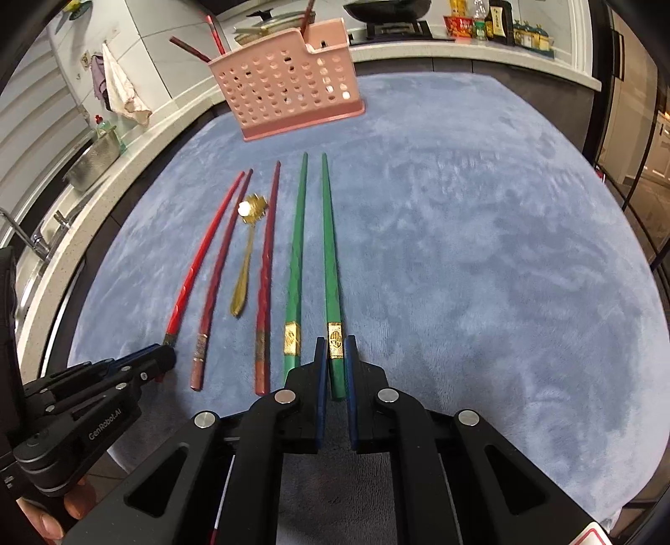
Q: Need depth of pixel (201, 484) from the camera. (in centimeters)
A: approximately 4 centimeters
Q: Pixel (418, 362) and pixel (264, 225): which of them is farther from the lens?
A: pixel (264, 225)
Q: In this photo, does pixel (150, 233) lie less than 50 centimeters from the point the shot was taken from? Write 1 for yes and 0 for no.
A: 1
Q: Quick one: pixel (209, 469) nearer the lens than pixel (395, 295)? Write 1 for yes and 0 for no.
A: 1
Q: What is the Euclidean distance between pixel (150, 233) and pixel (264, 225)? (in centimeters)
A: approximately 19 centimeters
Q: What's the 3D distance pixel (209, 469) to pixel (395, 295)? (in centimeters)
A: approximately 13 centimeters
